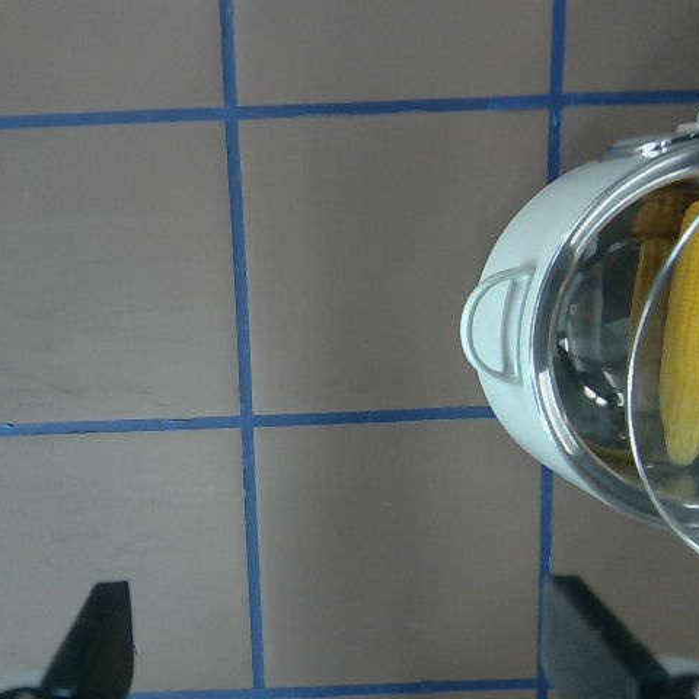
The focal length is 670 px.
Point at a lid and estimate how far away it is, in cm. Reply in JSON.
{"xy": [685, 389], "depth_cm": 45.3}
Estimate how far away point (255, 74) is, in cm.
50.2
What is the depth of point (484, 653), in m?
0.563
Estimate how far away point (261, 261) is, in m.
0.520
